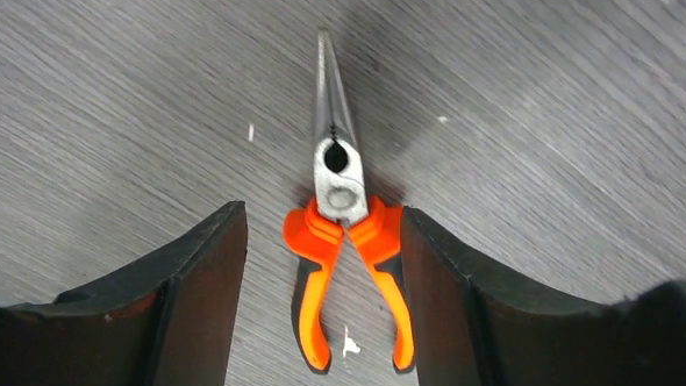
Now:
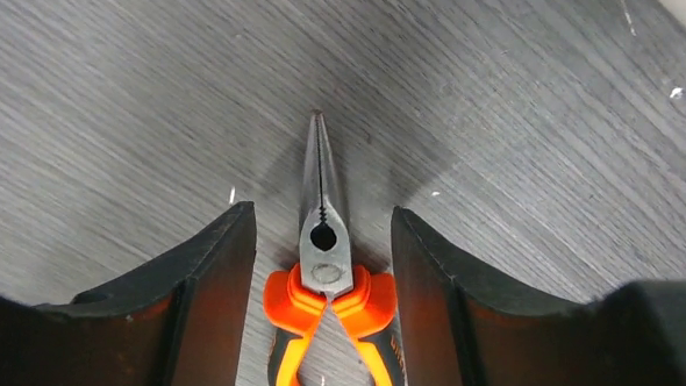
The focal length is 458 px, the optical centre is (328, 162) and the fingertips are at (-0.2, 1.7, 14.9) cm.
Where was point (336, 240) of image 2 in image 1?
[349, 160]
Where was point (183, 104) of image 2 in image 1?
[202, 41]
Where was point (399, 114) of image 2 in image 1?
[402, 38]
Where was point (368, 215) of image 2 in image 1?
[380, 145]
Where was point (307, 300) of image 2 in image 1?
[324, 228]
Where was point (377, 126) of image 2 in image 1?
[382, 51]
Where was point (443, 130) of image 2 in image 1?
[445, 52]
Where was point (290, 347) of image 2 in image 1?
[309, 282]
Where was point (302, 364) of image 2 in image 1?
[324, 307]
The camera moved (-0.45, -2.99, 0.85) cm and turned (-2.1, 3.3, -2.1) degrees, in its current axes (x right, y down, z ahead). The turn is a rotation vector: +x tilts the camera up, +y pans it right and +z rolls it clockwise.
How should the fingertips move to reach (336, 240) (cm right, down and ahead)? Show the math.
Match in image 1: (349, 160)
Lens distortion: small
Without the rotation = (349, 160) rotated by (2.1, -3.3, 2.1) degrees = (323, 143)
Shift in y = 143 - 240 = -97 px
Pixels from centre = 143 - 162 = -19 px
Depth = (focal length · move down - pixels from centre · move ahead) / shift = (458 · (-2.99) - (-19) · 0.85) / (-97) = (-1369.42 - (-16.15)) / (-97) = -1353.27 / (-97) = 14.0 cm
Right of the camera = (x - centre x) · depth / focal length = (336 - 328) · 14.0 / 458 = 0.2 cm
Down from the camera = (y - centre y) · depth / focal length = (240 - 162) · 14.0 / 458 = 2.4 cm
From the fingertips = (right, down, depth) - fingertips = (0.2, 2.4, 14.0) - (-0.2, 1.7, 14.9) = (0.4, 0.7, -0.9) cm
Would closing now pinch that exact spot? yes
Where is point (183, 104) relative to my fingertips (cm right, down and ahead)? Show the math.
Match in image 1: (202, 41)
Lens distortion: small
Without the rotation = (202, 41) rotated by (2.1, -3.3, 2.1) degrees = (177, 15)
Shift in y = 15 - 104 = -89 px
Pixels from centre = 15 - 162 = -147 px
Depth = (focal length · move down - pixels from centre · move ahead) / shift = (458 · (-2.99) - (-147) · 0.85) / (-89) = (-1369.42 - (-124.95)) / (-89) = -1244.47 / (-89) = 14.0 cm
Right of the camera = (x - centre x) · depth / focal length = (183 - 328) · 14.0 / 458 = -4.4 cm
Down from the camera = (y - centre y) · depth / focal length = (104 - 162) · 14.0 / 458 = -1.8 cm
From the fingertips = (right, down, depth) - fingertips = (-4.4, -1.8, 14.0) - (-0.2, 1.7, 14.9) = (-4.2, -3.5, -0.9) cm
Would closing now pinch that exact spot? no
